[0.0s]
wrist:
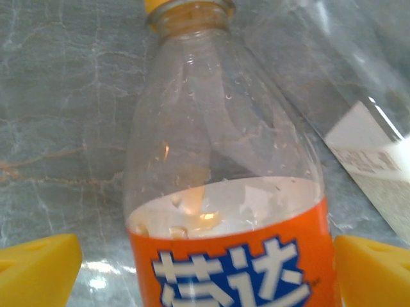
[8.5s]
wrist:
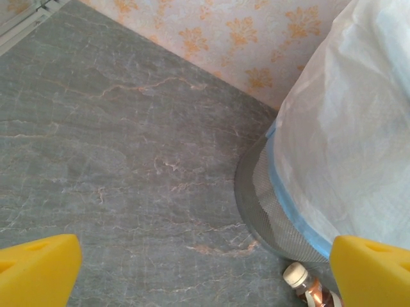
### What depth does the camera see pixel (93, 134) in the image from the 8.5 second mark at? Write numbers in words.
three hundred sixty millimetres

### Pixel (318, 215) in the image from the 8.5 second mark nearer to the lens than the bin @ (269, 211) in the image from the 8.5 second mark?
yes

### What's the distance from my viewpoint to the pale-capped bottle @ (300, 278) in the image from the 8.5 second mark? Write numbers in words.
three hundred forty-one millimetres

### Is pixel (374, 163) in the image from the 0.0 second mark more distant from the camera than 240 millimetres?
no

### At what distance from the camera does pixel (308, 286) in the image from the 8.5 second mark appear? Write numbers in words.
three hundred thirty-seven millimetres

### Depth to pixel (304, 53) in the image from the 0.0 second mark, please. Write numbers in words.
one hundred thirty-five millimetres

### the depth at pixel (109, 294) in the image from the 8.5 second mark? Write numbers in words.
two hundred eighty-seven millimetres

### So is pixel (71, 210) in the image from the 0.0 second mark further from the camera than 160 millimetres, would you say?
no

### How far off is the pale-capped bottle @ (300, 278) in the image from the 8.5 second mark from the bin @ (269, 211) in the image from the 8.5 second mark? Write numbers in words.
one hundred ten millimetres

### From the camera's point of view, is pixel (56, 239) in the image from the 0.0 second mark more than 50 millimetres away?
yes

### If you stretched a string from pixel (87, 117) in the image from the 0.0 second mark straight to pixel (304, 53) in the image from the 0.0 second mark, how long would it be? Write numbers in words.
one hundred seventeen millimetres

